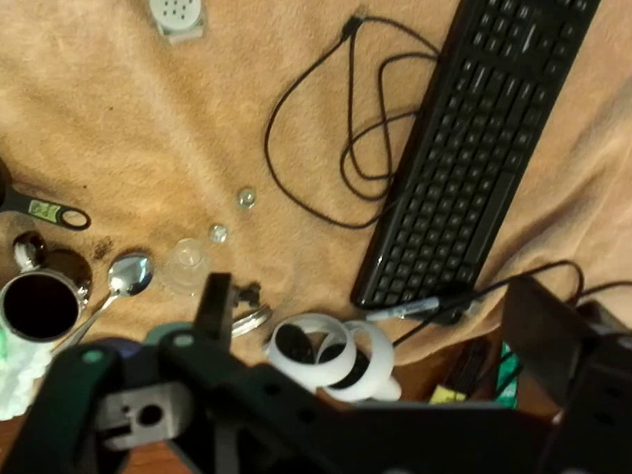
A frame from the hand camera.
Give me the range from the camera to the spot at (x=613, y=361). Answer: Approximately 113 millimeters
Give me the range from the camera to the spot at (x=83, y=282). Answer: Approximately 492 millimeters
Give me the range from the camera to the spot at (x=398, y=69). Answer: Approximately 534 millimeters
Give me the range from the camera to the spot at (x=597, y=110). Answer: Approximately 591 millimeters
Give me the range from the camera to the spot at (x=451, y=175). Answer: Approximately 564 millimeters
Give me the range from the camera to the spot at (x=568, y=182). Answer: Approximately 611 millimeters
